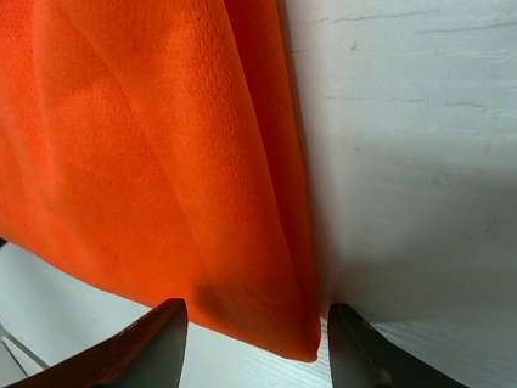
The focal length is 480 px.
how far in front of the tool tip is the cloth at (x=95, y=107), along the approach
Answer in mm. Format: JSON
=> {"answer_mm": 29}
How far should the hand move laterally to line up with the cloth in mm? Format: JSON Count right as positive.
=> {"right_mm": -42}
